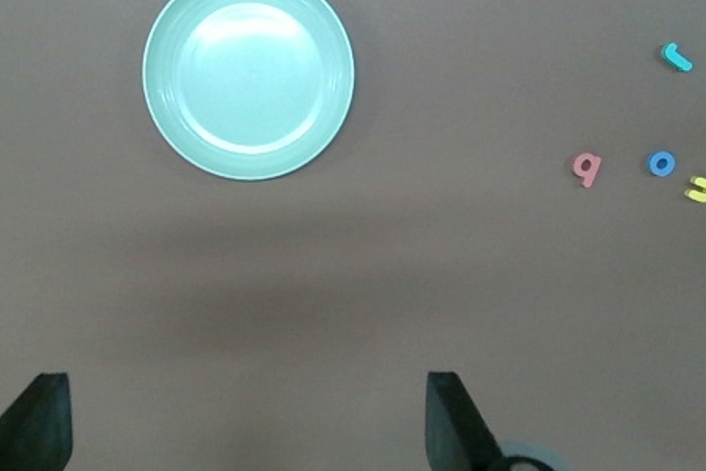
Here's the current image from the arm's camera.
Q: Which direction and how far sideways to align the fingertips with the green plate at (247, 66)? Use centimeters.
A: left 3.0 cm
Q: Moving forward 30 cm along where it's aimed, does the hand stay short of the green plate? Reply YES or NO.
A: YES
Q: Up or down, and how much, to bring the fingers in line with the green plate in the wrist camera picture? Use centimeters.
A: up 11.3 cm
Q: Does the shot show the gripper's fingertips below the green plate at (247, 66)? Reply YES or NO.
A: YES
